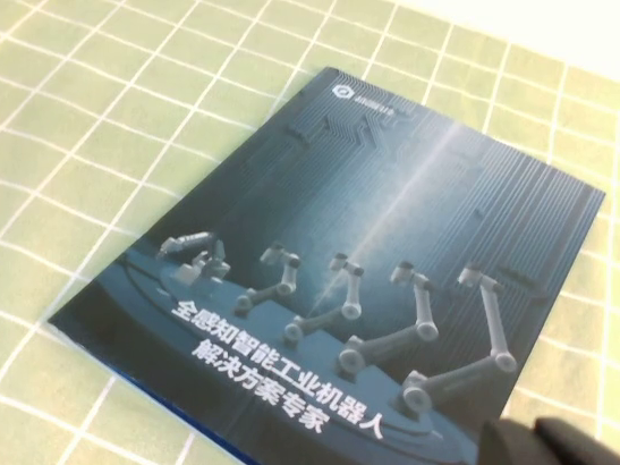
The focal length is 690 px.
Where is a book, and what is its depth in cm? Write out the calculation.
Location: (337, 306)
Opposite edges: (167, 213), (515, 382)
Size in pixels = √((515 − 167)² + (382 − 213)²) = 387 px
Actual size ≈ 22.6 cm
Distance from the camera = focal length × actual size ÷ size in pixels = 690 × 22.6 ÷ 387 = 40.3 cm
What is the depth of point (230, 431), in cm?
34.8
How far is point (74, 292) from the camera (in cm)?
38.2
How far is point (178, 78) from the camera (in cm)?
49.6
